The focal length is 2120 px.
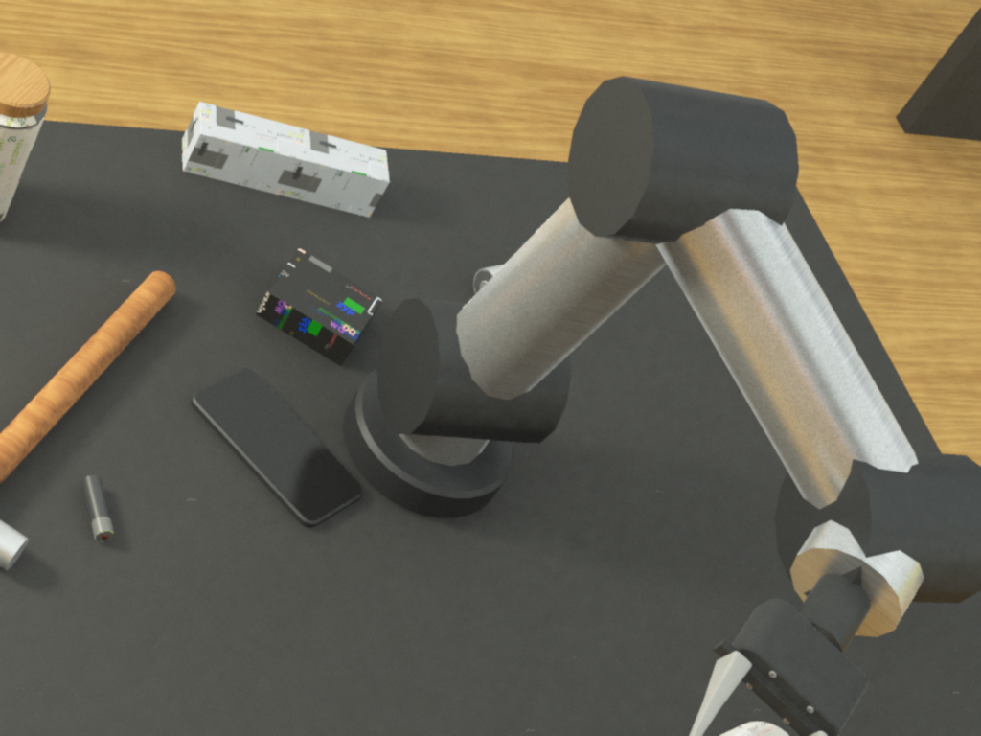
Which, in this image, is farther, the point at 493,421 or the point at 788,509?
the point at 493,421

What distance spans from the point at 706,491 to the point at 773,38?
6.423 feet

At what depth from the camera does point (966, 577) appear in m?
1.47

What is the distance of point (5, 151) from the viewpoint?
161.5 centimetres

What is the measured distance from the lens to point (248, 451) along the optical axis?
1643mm

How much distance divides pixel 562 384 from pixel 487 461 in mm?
107

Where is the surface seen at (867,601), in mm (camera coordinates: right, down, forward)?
(254, 157, 1427)

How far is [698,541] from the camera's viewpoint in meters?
1.81

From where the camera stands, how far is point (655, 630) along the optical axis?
1719mm

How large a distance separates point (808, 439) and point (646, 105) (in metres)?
0.25

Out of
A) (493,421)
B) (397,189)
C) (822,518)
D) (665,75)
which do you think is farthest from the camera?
(665,75)

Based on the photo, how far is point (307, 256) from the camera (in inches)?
70.18

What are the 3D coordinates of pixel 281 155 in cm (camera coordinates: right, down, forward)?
(-18.0, -18.3, 182.7)

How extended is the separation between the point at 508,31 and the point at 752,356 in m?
1.99

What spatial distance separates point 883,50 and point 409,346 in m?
2.36

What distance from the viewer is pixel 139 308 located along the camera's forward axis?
5.469 ft

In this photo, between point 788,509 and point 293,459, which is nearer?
point 788,509

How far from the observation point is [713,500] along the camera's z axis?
6.069ft

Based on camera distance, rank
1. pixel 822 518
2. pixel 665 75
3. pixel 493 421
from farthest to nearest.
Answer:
pixel 665 75, pixel 493 421, pixel 822 518

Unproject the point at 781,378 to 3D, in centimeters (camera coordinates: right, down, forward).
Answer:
(19.5, 0.7, 142.3)

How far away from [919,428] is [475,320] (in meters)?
0.63

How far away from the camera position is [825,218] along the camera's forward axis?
3.38 m

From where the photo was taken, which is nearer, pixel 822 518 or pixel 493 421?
pixel 822 518
